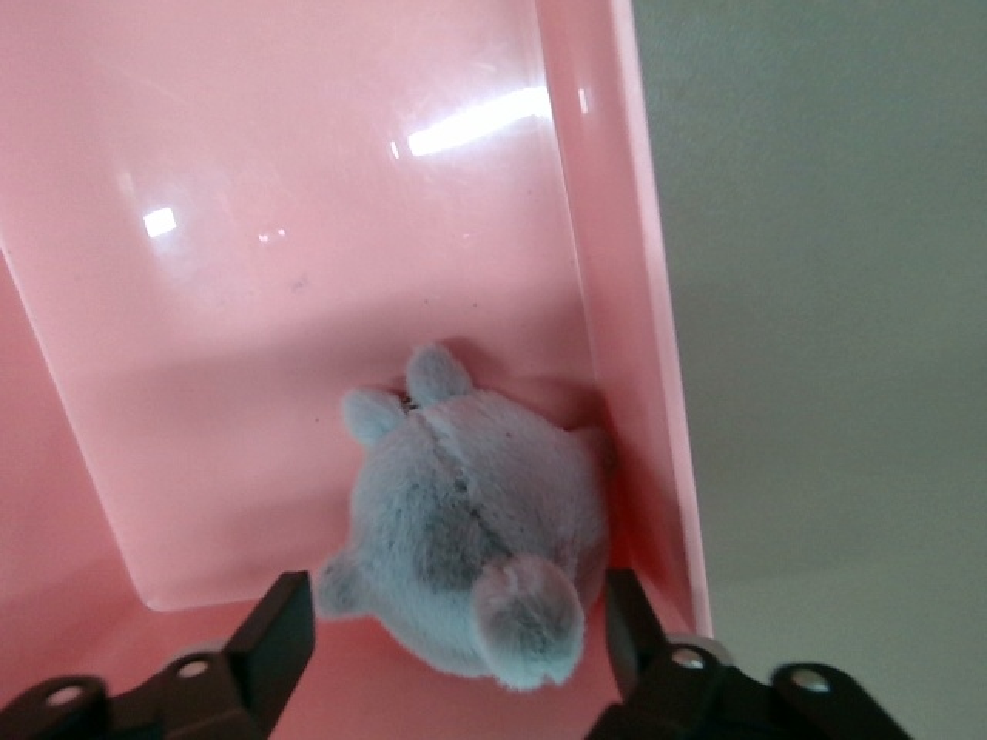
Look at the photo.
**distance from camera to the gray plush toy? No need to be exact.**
The distance from the camera to the gray plush toy comes out to 0.17 meters.

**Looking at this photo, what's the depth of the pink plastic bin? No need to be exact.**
The z-distance from the camera to the pink plastic bin is 0.22 meters.

